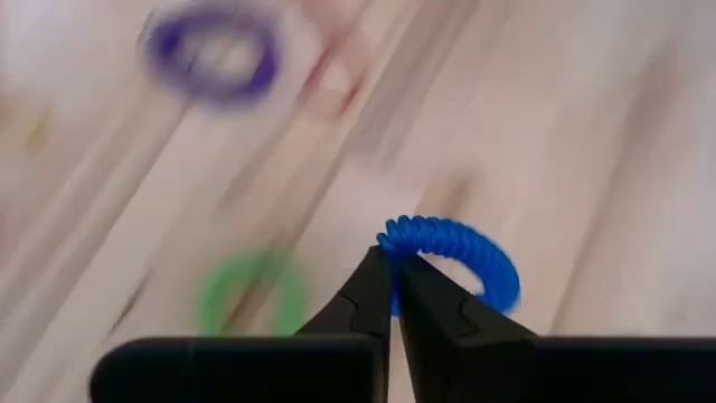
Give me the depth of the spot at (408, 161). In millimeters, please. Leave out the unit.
178
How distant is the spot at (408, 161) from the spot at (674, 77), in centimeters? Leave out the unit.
18.2
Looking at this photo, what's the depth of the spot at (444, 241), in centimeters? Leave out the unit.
10.3
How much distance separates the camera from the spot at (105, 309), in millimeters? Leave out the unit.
144
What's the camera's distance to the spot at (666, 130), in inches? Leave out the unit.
8.4
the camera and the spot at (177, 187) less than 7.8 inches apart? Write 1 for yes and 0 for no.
1
